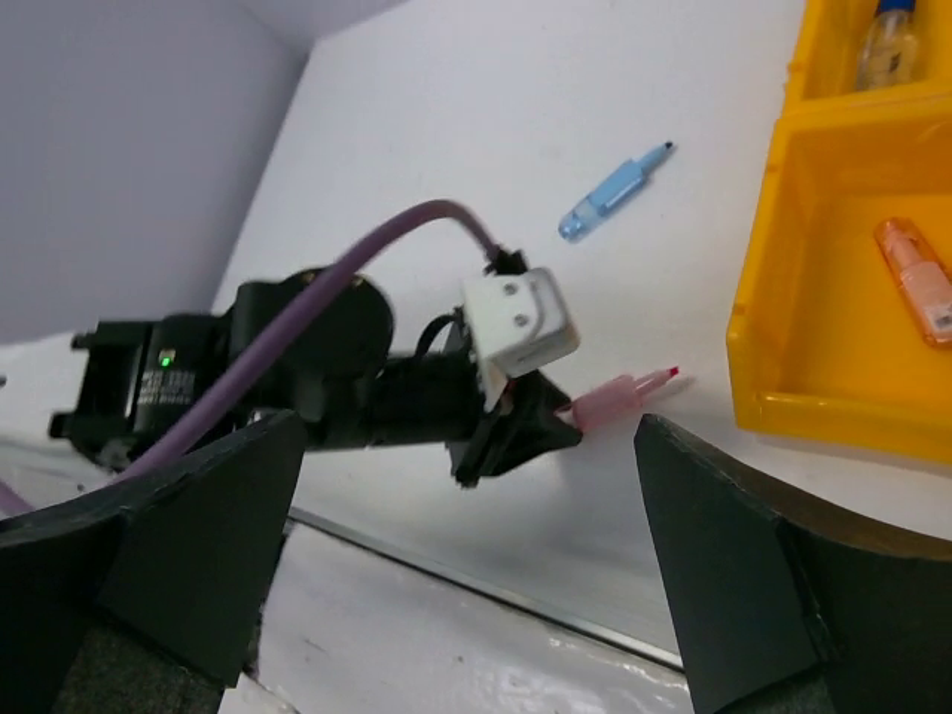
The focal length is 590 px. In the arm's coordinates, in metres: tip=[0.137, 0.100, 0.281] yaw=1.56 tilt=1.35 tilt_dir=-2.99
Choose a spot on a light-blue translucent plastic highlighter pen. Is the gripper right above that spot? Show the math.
Light-blue translucent plastic highlighter pen: pixel (629, 177)
Where the gripper would land: (748, 534)
Error right in the picture ≈ -0.041 m
Error up in the picture ≈ 0.281 m
Picture right, in the arm's axes = (cos(yaw), sin(yaw)) = (cos(1.56), sin(1.56)) = (0.011, 1.000)
Picture up, in the arm's axes = (-sin(yaw), cos(yaw)) = (-1.000, 0.011)
Move = error right · picture right + error up · picture up = -0.041 · (0.011, 1.000) + 0.281 · (-1.000, 0.011) = (-0.281, -0.038) m
Goal = tip + move = (0.137, 0.100) + (-0.281, -0.038) = (-0.144, 0.062) m
Length of the move = √((-0.281)² + (-0.038)²) = 0.284 m
Lined up (within 0.02 m)? 0.284 ≥ 0.02, so no
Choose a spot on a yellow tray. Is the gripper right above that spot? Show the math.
Yellow tray: pixel (830, 357)
Where the gripper would land: (748, 534)
Error right in the picture ≈ 0.065 m
Error up in the picture ≈ 0.099 m
Picture right, in the arm's axes = (cos(yaw), sin(yaw)) = (cos(1.56), sin(1.56)) = (0.011, 1.000)
Picture up, in the arm's axes = (-sin(yaw), cos(yaw)) = (-1.000, 0.011)
Move = error right · picture right + error up · picture up = 0.065 · (0.011, 1.000) + 0.099 · (-1.000, 0.011) = (-0.098, 0.066) m
Goal = tip + move = (0.137, 0.100) + (-0.098, 0.066) = (0.039, 0.166) m
Length of the move = √((-0.098)² + 0.066²) = 0.118 m
Lined up (within 0.02 m)? 0.118 ≥ 0.02, so no
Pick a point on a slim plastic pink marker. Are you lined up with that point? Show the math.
Slim plastic pink marker: pixel (622, 394)
Where the gripper would land: (748, 534)
Error right in the picture ≈ -0.064 m
Error up in the picture ≈ 0.098 m
Picture right, in the arm's axes = (cos(yaw), sin(yaw)) = (cos(1.56), sin(1.56)) = (0.011, 1.000)
Picture up, in the arm's axes = (-sin(yaw), cos(yaw)) = (-1.000, 0.011)
Move = error right · picture right + error up · picture up = -0.064 · (0.011, 1.000) + 0.098 · (-1.000, 0.011) = (-0.099, -0.063) m
Goal = tip + move = (0.137, 0.100) + (-0.099, -0.063) = (0.038, 0.037) m
Length of the move = √((-0.099)² + (-0.063)²) = 0.117 m
Lined up (within 0.02 m)? 0.117 ≥ 0.02, so no
